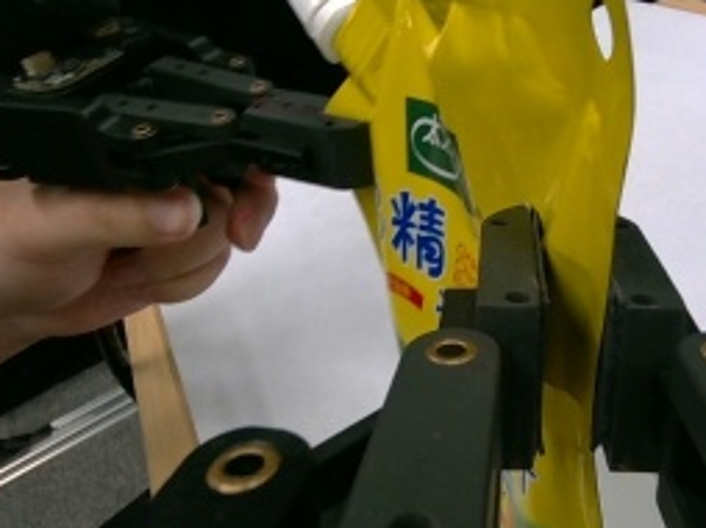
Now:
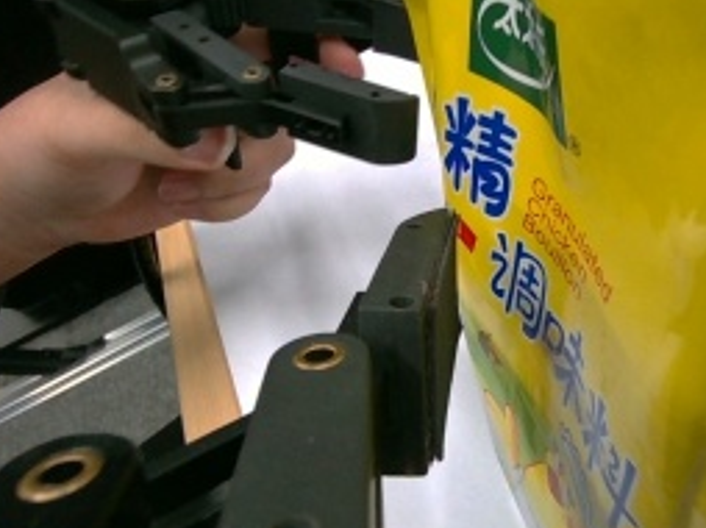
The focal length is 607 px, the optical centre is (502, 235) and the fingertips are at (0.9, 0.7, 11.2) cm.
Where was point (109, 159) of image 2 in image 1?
[74, 249]
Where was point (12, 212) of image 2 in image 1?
out of view
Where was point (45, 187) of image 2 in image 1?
[9, 286]
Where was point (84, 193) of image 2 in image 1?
[49, 287]
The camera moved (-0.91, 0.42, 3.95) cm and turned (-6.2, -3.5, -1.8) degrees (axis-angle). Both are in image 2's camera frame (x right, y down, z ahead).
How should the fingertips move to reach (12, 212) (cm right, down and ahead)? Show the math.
Same point in image 1: out of view, so can't triangulate
Depth by eye ≈ 25.8 cm
Right of the camera ≈ -21.1 cm
Down from the camera ≈ -1.0 cm
Offset = (right, down, depth) - fingertips = (-21.1, -1.0, 25.8) - (0.9, 0.7, 11.2) = (-22.0, -1.7, 14.6) cm
Is that point where the fingertips would close? no
